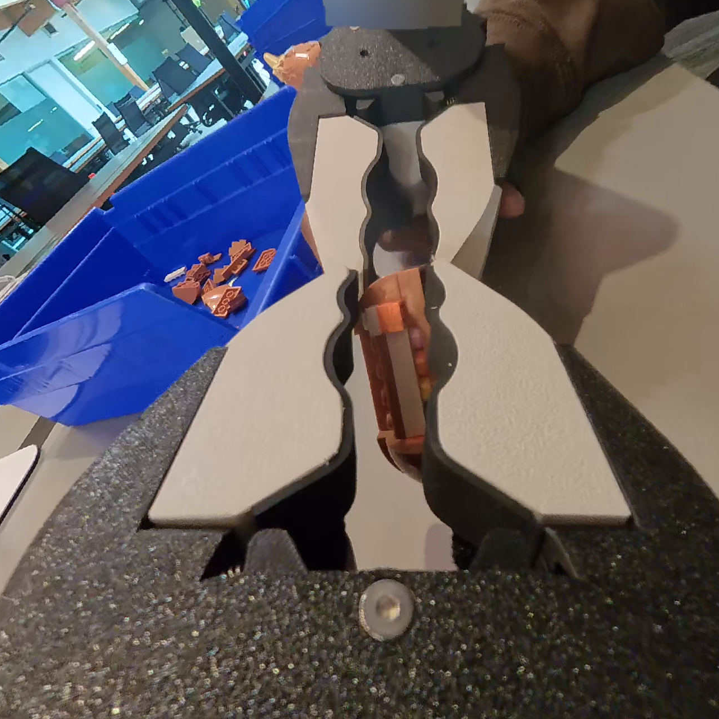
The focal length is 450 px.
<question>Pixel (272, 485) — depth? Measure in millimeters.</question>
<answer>It's about 71 millimeters away.</answer>
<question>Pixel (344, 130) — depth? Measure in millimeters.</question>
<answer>It's about 174 millimeters away.</answer>
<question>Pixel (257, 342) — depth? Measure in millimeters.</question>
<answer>It's about 97 millimeters away.</answer>
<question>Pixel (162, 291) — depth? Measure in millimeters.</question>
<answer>It's about 212 millimeters away.</answer>
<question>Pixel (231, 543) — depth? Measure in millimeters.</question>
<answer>It's about 68 millimeters away.</answer>
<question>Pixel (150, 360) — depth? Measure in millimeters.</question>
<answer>It's about 277 millimeters away.</answer>
